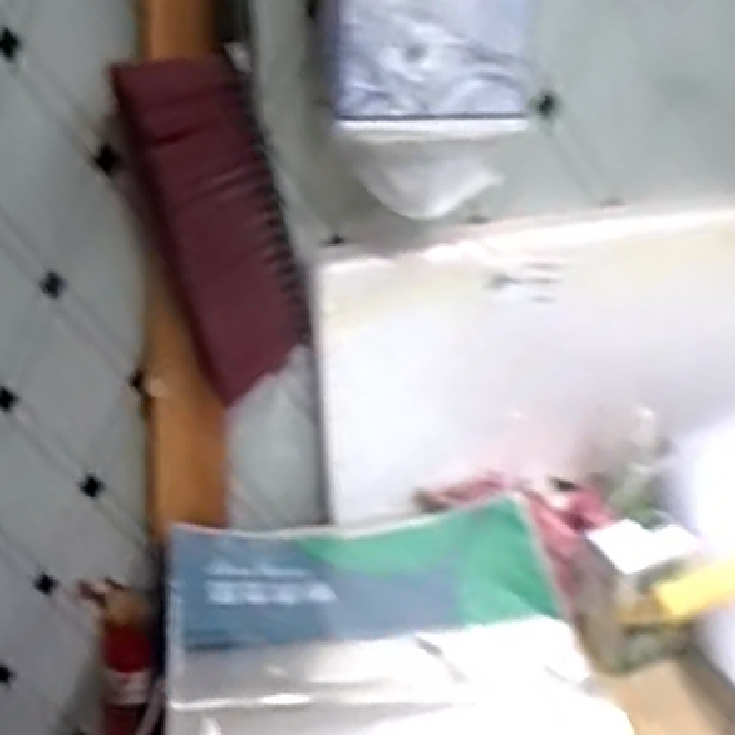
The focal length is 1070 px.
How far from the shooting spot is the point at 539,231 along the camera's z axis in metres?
0.878

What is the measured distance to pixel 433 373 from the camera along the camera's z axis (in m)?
0.928

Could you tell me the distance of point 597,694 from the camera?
826mm

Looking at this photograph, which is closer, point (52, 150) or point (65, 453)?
point (52, 150)

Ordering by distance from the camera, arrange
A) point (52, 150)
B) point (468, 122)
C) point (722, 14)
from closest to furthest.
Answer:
point (468, 122) < point (52, 150) < point (722, 14)

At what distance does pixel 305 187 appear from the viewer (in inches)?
33.42

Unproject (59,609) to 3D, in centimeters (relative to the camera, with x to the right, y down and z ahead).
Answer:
(-29.6, 22.9, 104.0)

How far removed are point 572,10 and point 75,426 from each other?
552 millimetres

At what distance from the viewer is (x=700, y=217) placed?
2.907 ft

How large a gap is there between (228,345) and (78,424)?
0.211 meters

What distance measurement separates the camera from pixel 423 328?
35.16 inches

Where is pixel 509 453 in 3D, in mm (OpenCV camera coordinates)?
(125, 73, 998)

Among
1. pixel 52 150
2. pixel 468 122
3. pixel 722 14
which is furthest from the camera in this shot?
pixel 722 14

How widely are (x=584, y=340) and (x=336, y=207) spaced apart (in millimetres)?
244

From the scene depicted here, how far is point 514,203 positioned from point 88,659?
1.983 feet

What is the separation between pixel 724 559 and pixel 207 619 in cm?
38.3

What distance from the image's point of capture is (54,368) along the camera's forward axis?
0.906 metres

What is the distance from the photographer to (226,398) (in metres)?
0.842

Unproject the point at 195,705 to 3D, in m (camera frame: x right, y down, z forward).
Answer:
(-0.124, 0.237, 0.794)

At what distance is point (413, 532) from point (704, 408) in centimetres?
28.2

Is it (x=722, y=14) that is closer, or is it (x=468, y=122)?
(x=468, y=122)

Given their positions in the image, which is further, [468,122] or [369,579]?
[369,579]

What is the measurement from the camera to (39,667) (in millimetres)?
1075
